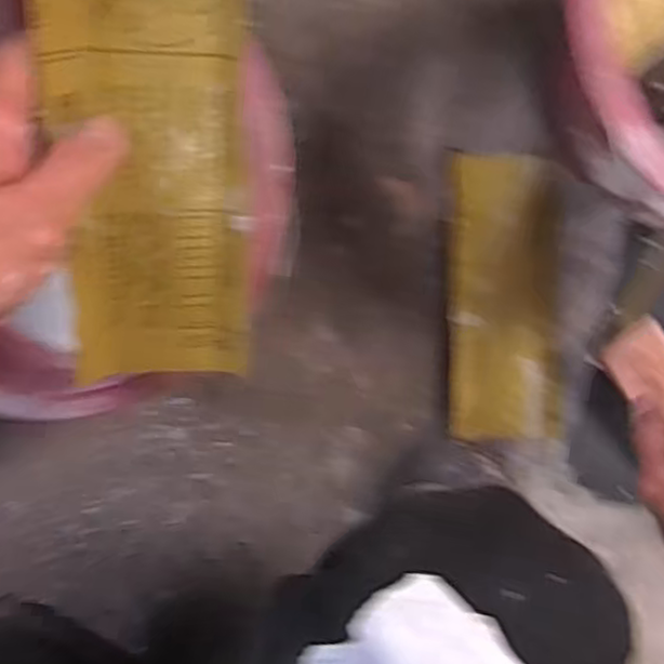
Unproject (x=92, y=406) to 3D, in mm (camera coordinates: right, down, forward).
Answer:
(-147, 46, 474)

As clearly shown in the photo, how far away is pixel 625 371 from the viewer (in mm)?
608

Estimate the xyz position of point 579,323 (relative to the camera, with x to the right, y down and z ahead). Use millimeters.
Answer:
(203, -5, 645)

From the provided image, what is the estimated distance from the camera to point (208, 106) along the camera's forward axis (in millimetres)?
336

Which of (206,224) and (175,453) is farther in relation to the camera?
(175,453)

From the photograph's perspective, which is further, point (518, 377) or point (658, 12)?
point (518, 377)

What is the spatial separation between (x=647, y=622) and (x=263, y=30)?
0.596 m

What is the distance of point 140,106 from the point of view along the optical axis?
0.328 meters

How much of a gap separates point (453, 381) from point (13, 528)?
0.414 metres

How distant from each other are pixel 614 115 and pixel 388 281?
255 mm

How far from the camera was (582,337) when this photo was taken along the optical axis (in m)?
0.645

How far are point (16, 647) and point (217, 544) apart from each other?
26.7 centimetres

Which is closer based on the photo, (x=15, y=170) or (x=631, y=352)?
(x=15, y=170)

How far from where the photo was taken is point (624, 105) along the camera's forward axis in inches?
16.73

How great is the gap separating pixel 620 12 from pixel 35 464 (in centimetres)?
57.9

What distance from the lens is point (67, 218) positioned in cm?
29.9

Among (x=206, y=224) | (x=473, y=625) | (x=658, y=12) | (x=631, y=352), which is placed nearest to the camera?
(x=473, y=625)

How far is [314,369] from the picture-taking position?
2.162 ft

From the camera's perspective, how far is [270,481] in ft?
2.176

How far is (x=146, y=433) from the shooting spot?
67.2cm

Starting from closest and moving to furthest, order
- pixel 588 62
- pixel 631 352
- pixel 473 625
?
pixel 473 625
pixel 588 62
pixel 631 352

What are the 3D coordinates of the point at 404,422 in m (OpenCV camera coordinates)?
(0.061, 0.077, 0.650)

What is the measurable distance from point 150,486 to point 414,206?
33.0 centimetres
